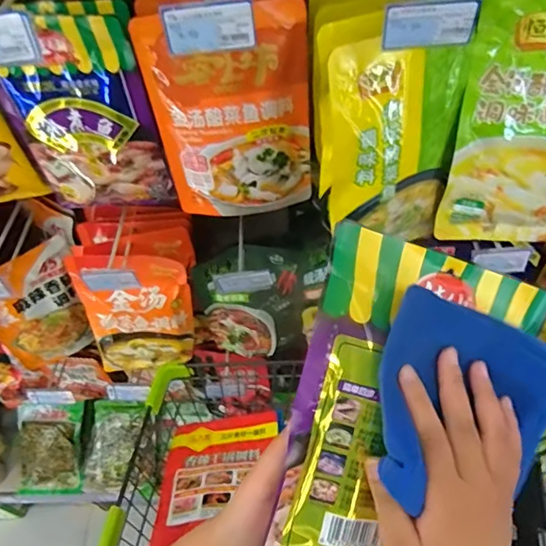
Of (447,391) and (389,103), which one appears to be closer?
(447,391)

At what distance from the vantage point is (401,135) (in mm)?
584

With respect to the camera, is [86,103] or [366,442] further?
[86,103]

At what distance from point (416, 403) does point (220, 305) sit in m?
0.663

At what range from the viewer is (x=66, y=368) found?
46.30 inches

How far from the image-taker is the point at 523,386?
0.338m

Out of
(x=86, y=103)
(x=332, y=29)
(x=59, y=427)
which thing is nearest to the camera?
(x=332, y=29)

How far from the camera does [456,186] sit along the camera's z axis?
2.193ft

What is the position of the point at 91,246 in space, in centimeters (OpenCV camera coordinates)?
(-31.2, -4.1, 87.4)

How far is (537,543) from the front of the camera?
677mm

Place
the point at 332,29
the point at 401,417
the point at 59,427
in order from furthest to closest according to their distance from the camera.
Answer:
the point at 59,427 > the point at 332,29 > the point at 401,417

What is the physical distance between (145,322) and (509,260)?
1.969 ft

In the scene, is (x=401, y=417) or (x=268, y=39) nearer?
(x=401, y=417)

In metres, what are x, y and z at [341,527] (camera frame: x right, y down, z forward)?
(0.043, 0.160, 0.303)

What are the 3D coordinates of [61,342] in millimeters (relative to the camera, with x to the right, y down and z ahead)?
(-415, 140, 985)

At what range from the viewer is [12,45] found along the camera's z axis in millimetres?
487

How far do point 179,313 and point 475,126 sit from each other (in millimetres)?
555

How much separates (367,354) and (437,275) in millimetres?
77

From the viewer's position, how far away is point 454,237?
70.0cm

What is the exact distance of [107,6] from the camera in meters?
0.584

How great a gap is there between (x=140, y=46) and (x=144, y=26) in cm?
2.1

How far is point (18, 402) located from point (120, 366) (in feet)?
1.648

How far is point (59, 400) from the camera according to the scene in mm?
1055
